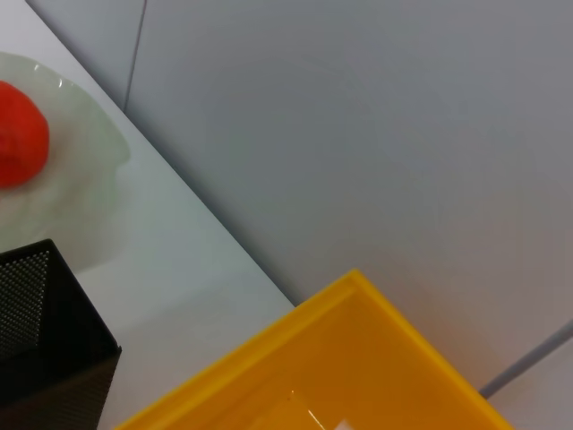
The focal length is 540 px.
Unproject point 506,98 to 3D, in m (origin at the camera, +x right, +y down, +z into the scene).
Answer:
(0.108, -0.059, 0.275)

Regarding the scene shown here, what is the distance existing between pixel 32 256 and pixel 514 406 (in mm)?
282

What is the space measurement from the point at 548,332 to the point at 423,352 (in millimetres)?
67

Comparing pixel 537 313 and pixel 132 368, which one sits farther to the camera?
pixel 132 368

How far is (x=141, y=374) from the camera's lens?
35.4 centimetres

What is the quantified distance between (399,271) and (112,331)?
0.642ft

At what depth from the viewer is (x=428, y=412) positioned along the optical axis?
1.019 ft

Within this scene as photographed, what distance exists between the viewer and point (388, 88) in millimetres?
326

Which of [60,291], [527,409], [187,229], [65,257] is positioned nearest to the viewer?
[60,291]

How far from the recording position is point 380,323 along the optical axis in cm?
31.7

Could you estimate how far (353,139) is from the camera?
1.167ft

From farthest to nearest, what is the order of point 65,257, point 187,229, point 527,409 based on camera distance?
1. point 187,229
2. point 65,257
3. point 527,409

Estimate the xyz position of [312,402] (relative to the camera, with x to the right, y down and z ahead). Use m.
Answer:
(0.014, 0.129, 0.377)

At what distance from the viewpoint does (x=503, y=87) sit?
275 millimetres

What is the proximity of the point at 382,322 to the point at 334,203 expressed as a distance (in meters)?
0.101

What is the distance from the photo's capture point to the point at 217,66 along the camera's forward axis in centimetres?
42.6

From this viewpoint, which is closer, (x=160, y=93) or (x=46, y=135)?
(x=46, y=135)

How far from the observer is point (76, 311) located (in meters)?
0.271

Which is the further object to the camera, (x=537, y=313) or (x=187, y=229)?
(x=187, y=229)

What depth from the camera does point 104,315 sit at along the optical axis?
1.219 ft

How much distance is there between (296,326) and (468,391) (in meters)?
0.099

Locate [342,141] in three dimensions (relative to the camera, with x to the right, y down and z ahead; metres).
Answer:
(0.033, -0.050, 0.362)

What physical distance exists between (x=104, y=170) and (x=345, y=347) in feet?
0.746
